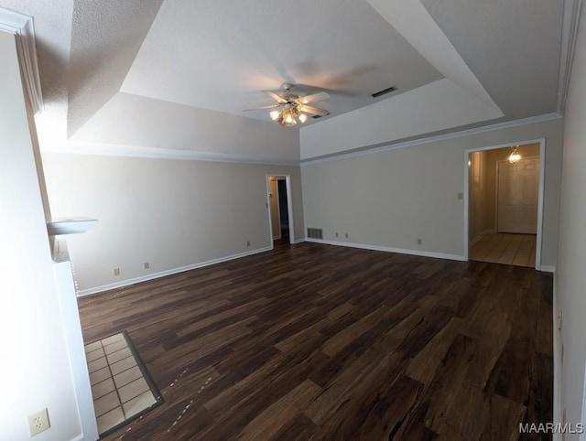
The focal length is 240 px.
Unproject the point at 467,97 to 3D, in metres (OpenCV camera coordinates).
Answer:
(2.61, -1.85, 3.63)

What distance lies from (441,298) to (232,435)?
2691 mm

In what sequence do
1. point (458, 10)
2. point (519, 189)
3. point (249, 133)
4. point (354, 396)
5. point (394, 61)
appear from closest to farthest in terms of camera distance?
point (458, 10) < point (354, 396) < point (394, 61) < point (249, 133) < point (519, 189)

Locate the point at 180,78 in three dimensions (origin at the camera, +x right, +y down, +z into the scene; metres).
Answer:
(-1.47, -1.87, 3.18)

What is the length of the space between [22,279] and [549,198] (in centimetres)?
578

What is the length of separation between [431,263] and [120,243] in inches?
216

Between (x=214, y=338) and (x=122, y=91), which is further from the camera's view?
(x=122, y=91)

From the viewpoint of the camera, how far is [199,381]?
1.90 m

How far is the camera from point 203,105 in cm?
418

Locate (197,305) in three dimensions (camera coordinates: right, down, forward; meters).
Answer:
(-1.28, 1.13, 3.24)

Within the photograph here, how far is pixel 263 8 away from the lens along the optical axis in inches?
80.6

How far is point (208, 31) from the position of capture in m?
2.31

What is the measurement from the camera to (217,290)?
373 centimetres

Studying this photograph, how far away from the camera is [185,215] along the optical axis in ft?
16.0

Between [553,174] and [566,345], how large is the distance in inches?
138

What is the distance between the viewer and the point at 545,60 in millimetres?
1821

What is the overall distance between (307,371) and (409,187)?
427 cm

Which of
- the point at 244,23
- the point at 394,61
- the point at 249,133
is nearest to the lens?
the point at 244,23

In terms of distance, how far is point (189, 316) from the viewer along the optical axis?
2949 mm

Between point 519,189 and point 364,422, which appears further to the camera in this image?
point 519,189

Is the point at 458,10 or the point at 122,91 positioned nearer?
the point at 458,10

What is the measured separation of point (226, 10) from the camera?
6.75 feet

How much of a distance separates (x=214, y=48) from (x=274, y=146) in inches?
119
